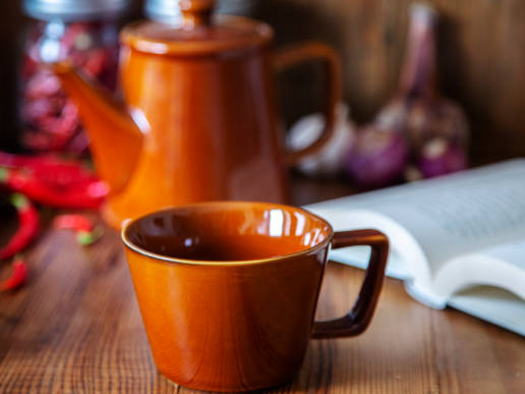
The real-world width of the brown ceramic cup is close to 11 cm.
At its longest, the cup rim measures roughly 10 cm.
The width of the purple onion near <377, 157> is 5 cm.
